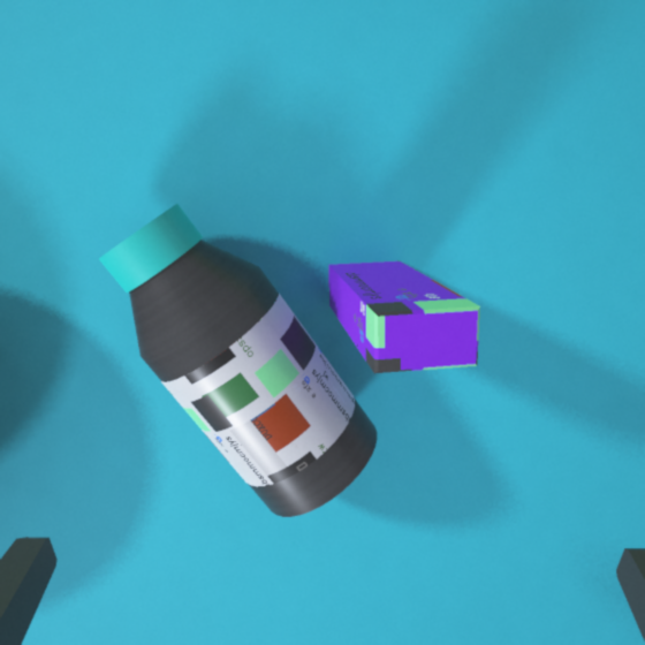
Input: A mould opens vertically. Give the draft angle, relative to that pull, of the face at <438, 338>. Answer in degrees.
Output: 90
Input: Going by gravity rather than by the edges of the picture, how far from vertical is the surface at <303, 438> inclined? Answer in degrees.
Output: 77
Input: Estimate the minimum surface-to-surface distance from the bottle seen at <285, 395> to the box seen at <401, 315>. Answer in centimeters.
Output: 1.1
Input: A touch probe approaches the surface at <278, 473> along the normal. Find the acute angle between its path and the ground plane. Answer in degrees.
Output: 69
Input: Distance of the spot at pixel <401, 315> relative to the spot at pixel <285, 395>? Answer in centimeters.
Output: 5.2
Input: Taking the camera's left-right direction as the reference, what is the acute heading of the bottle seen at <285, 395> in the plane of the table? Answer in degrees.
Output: 56
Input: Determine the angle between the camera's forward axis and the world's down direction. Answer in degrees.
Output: 17
